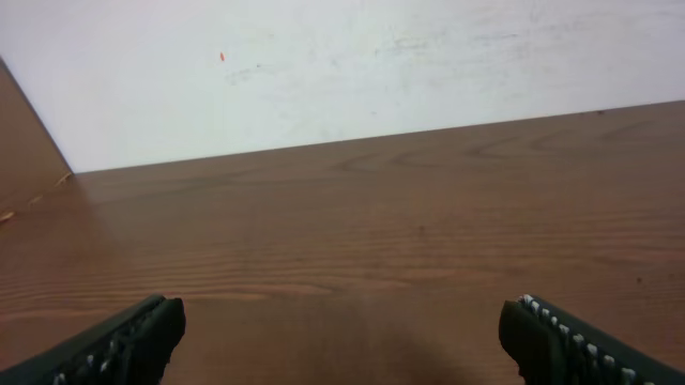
Give me the depth of the point at (x=561, y=292). (Unit: meters) A rough figure will do. Leave out the unit.
0.29

I'd like the distance from the camera to the point at (x=660, y=237). (Unit: meters) A rough figure will do. Leave out the unit.
0.32

What distance is the point at (x=267, y=253) from the camera at (meters)? A rough figure will do. Leave out the unit.
0.38

Compare the point at (x=167, y=233) with the point at (x=368, y=262): which one is closer to the camera?
point at (x=368, y=262)

